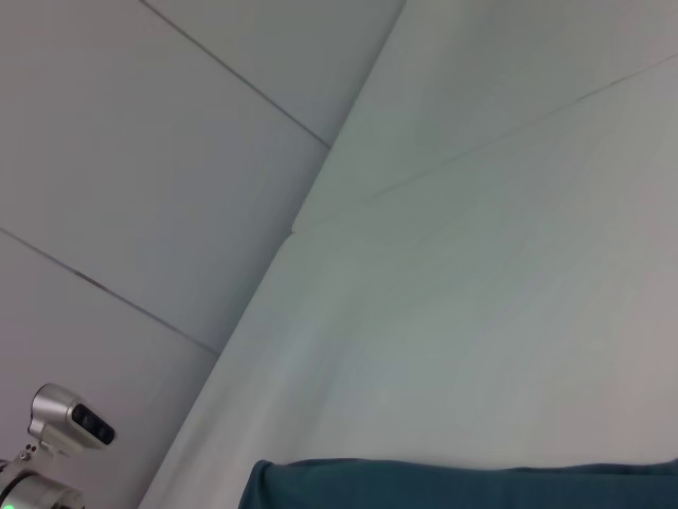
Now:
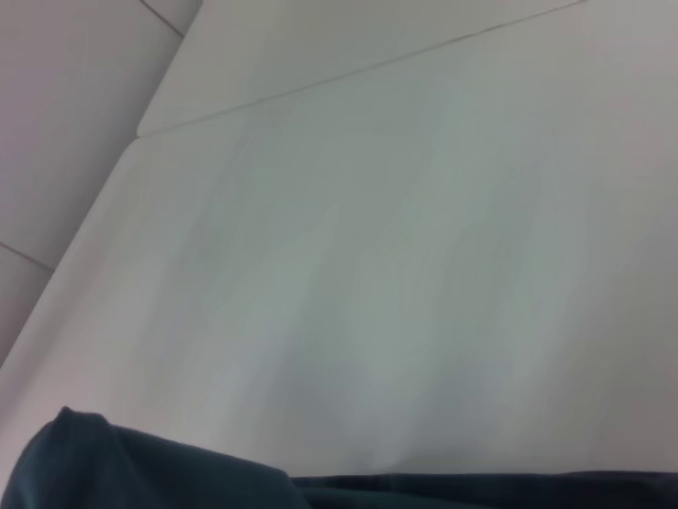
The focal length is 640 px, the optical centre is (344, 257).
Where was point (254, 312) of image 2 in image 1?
[404, 358]
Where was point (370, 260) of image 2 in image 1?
[512, 295]
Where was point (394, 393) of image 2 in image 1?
[546, 408]
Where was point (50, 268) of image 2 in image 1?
[217, 353]
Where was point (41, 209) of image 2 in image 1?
[211, 300]
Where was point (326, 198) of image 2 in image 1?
[467, 250]
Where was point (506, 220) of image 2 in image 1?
[647, 237]
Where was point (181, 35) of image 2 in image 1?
[328, 146]
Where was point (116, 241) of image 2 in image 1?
[275, 319]
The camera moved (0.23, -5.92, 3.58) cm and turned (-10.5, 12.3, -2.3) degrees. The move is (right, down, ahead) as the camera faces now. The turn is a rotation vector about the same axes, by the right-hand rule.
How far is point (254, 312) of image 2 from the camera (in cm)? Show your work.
Same point in image 1: (404, 358)
Lens distortion: small
Without the rotation = (404, 358) rotated by (10.5, -12.3, 2.3) degrees = (264, 239)
Disparity in y = 239 - 312 = -73 px
Pixels from centre = 239 - 257 = -18 px
Depth = (focal length × move down - pixels from centre × move ahead) / disparity = (640 × (-5.92) - (-18) × 3.58) / (-73) = (-3788.8 - (-64.44)) / (-73) = -3724.36 / (-73) = 51.0 cm
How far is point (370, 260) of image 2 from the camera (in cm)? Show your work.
Same point in image 1: (512, 295)
Lens distortion: small
Without the rotation = (512, 295) rotated by (10.5, -12.3, 2.3) degrees = (372, 181)
Disparity in y = 181 - 260 = -79 px
Pixels from centre = 181 - 257 = -76 px
Depth = (focal length × move down - pixels from centre × move ahead) / disparity = (640 × (-5.92) - (-76) × 3.58) / (-79) = (-3788.8 - (-272.08)) / (-79) = -3516.72 / (-79) = 44.5 cm
